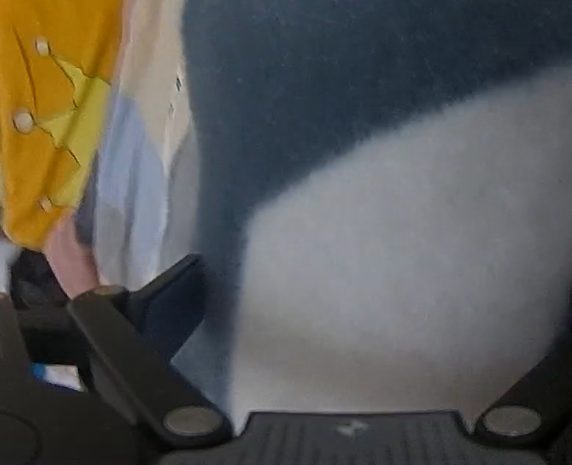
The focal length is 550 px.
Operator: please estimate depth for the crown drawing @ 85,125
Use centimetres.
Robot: 95.5 cm
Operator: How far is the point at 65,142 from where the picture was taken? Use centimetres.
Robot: 99.6 cm
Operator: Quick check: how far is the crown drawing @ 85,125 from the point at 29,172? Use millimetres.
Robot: 221 mm
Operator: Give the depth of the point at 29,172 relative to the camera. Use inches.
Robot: 42.0 in
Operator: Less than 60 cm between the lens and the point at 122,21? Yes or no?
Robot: No
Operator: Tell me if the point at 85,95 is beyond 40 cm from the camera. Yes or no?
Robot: Yes
